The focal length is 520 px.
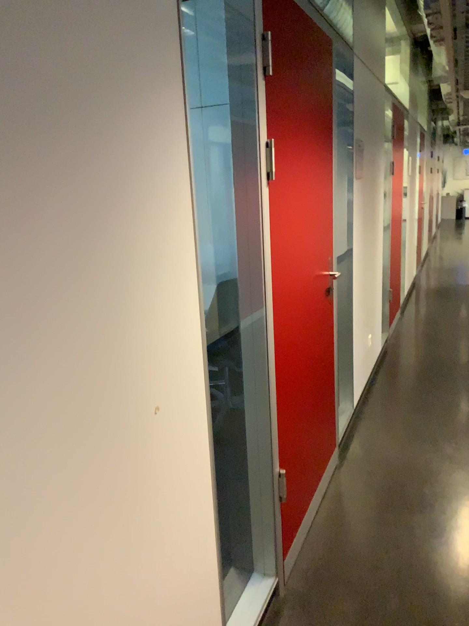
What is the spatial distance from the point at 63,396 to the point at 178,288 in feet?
1.32

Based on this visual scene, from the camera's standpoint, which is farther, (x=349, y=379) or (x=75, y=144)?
(x=349, y=379)

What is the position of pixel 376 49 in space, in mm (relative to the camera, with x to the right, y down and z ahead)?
(1000, -1800, 3629)

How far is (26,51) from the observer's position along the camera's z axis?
71 centimetres

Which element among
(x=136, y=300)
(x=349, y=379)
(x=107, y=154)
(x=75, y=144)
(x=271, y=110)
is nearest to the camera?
(x=75, y=144)

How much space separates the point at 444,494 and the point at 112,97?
233 cm

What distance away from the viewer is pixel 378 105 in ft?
11.7

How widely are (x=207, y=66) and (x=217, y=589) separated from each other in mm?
1536

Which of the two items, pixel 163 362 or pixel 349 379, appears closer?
pixel 163 362

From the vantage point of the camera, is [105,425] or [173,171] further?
[173,171]

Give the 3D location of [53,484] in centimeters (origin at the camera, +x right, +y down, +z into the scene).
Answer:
(-28, 27, 80)

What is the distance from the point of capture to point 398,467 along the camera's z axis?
2707mm

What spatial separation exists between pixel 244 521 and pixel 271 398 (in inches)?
25.3

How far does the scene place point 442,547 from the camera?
6.94 ft

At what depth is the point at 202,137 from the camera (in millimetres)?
1637

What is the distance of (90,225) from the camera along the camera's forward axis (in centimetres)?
85

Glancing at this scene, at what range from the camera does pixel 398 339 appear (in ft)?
15.8

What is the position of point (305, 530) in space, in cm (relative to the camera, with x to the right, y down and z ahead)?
(31, 97, 225)

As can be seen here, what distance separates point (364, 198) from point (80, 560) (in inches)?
115

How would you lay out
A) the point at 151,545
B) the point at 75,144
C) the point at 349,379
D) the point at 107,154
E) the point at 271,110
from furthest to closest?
the point at 349,379
the point at 271,110
the point at 151,545
the point at 107,154
the point at 75,144

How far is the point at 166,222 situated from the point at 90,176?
255 mm

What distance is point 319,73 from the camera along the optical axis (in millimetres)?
2219

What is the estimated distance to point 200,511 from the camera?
1.31m
